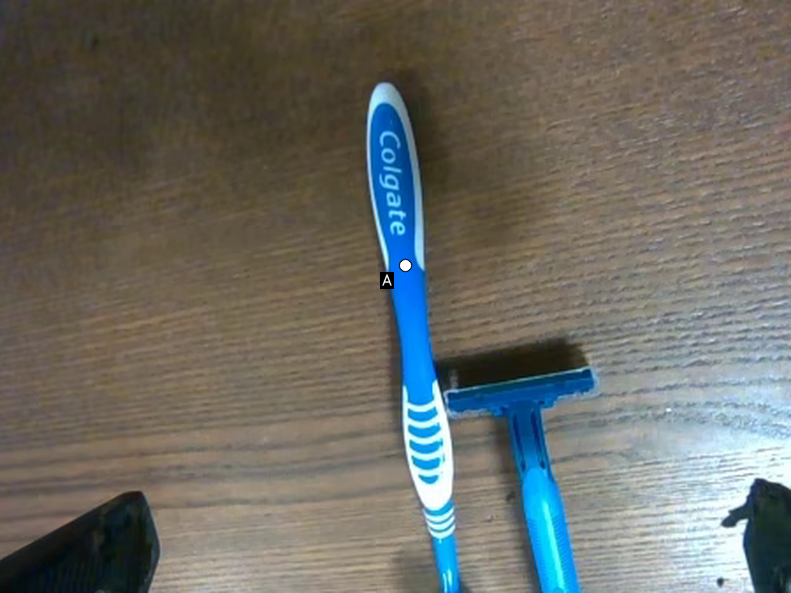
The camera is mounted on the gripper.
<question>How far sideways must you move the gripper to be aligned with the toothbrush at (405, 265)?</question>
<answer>left 6 mm</answer>
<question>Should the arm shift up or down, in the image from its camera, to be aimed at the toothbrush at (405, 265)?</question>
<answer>up</answer>
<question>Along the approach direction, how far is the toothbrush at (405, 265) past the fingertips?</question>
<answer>about 71 mm</answer>
